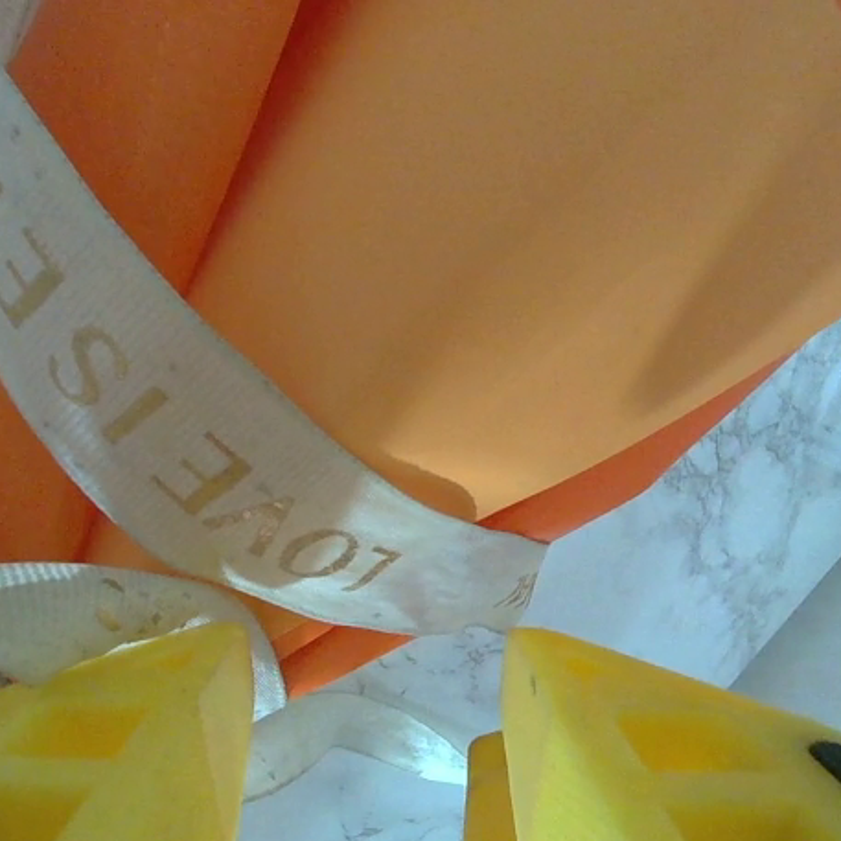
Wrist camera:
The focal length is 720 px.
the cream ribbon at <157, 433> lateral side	left
